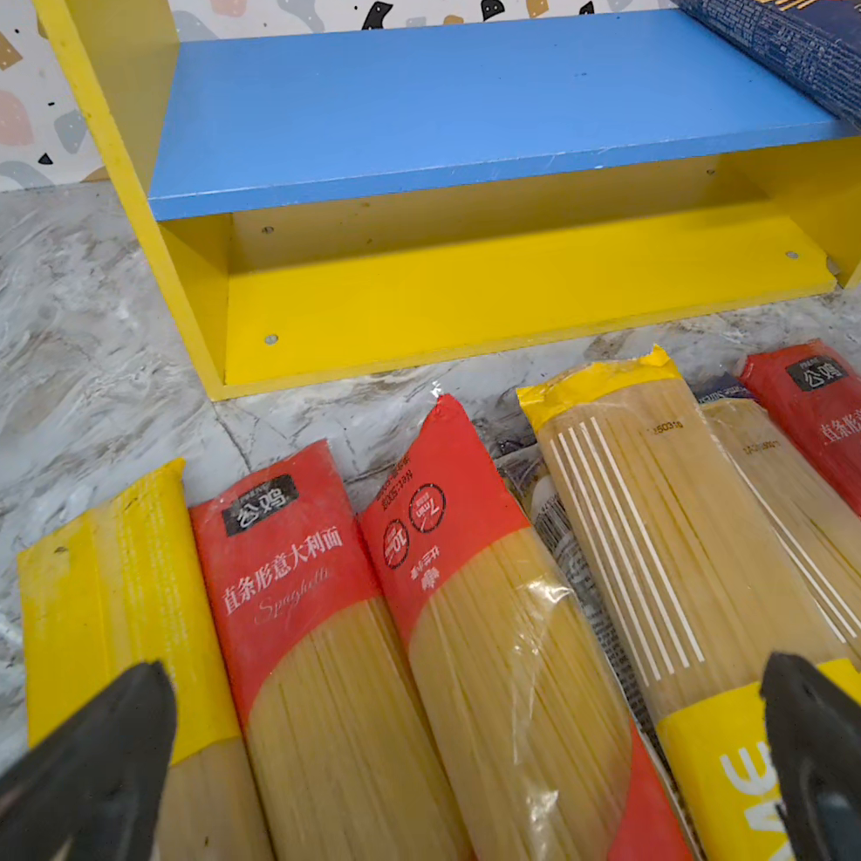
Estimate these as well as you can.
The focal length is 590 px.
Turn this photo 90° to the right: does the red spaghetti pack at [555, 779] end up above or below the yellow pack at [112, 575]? below
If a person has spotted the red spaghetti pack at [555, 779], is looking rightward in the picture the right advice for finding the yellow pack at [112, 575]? no
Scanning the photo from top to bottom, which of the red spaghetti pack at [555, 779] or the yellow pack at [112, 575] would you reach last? the red spaghetti pack
